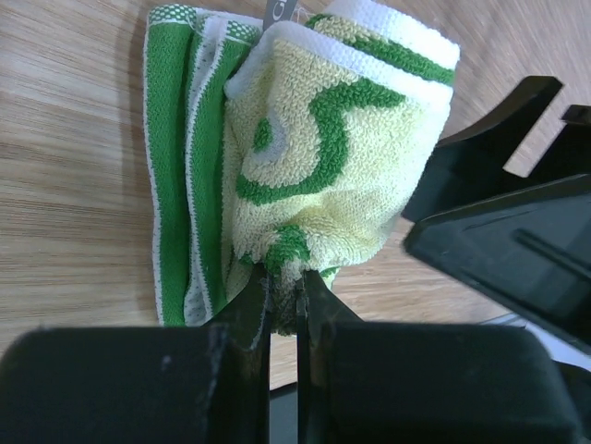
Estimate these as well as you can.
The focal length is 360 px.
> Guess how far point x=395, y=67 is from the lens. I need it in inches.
Looks like 3.9 in.
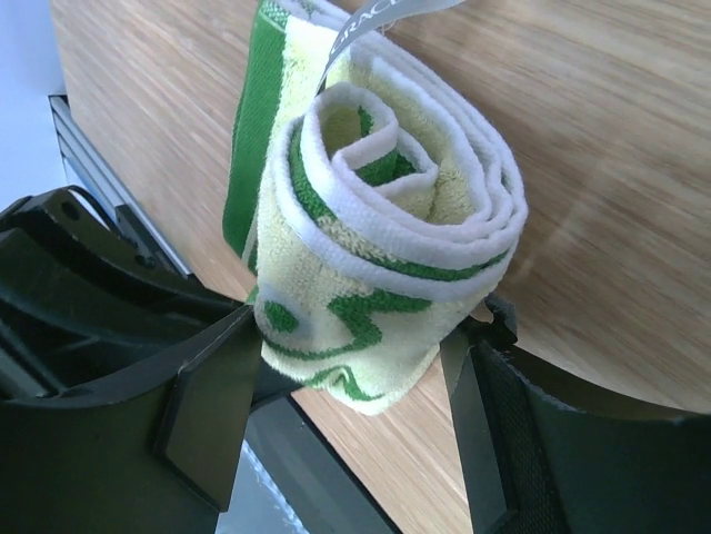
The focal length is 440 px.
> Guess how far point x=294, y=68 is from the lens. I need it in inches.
Looks like 5.6 in.
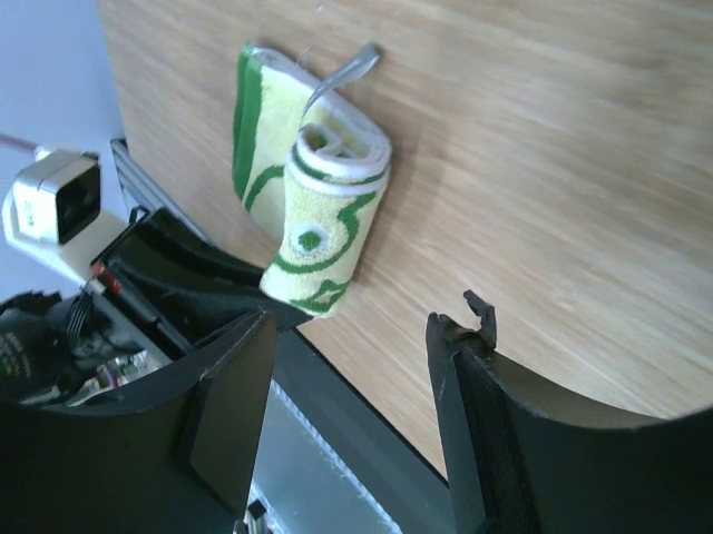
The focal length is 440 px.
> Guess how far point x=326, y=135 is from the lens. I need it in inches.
Looks like 9.0 in.
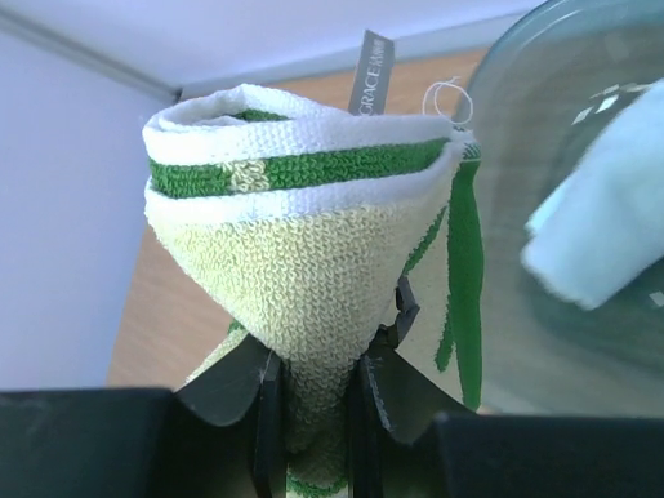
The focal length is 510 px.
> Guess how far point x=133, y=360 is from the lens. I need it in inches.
Looks like 29.5 in.
